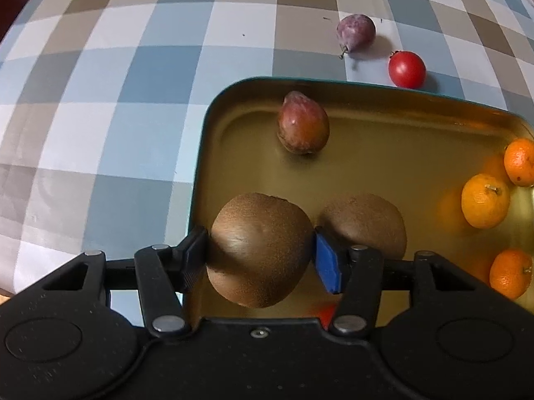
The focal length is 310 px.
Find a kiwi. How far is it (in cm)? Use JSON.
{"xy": [261, 237], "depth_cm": 12.7}
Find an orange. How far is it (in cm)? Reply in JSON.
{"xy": [486, 194], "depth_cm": 18.0}
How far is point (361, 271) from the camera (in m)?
0.09
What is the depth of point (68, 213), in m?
0.20
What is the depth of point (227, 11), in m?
0.28
